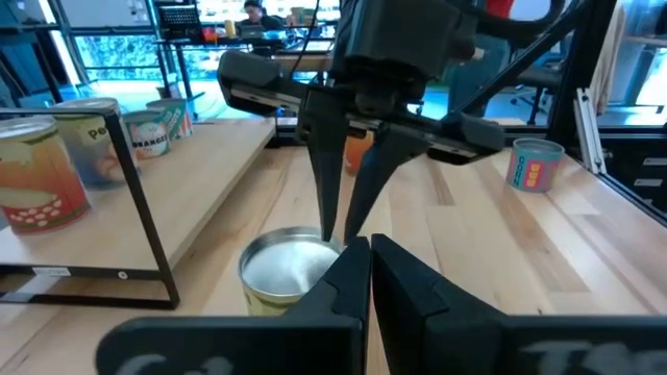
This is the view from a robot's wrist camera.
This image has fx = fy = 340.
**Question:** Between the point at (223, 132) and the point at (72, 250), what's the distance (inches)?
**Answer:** It's about 13.1 in.

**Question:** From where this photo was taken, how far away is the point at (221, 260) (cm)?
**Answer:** The camera is 36.3 cm from the point at (221, 260).

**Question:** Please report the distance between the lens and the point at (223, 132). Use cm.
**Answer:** Close to 59.9 cm.

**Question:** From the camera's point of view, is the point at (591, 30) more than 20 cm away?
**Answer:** yes

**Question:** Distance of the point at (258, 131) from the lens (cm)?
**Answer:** 59.6 cm or so.

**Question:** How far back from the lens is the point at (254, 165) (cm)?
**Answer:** Looks like 58.2 cm.

